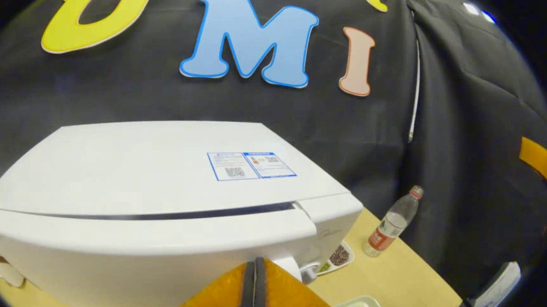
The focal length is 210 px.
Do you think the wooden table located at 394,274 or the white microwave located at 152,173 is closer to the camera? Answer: The white microwave, it seems.
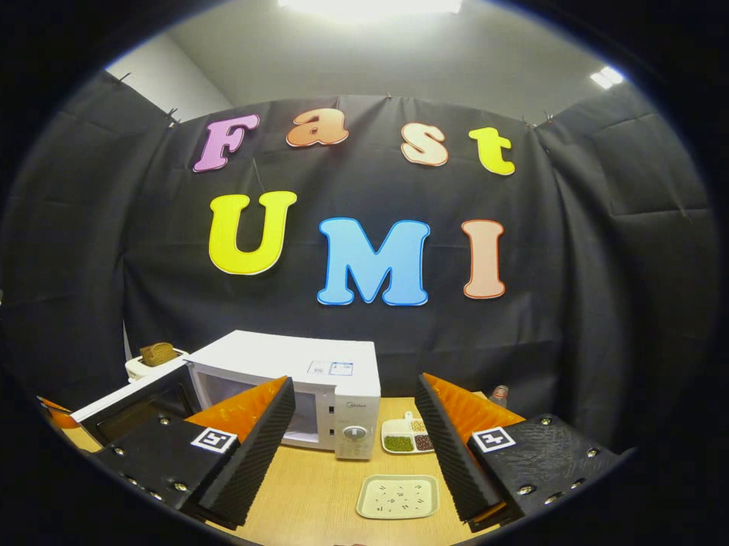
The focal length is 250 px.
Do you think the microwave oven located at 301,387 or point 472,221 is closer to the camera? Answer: The microwave oven located at 301,387, it seems.
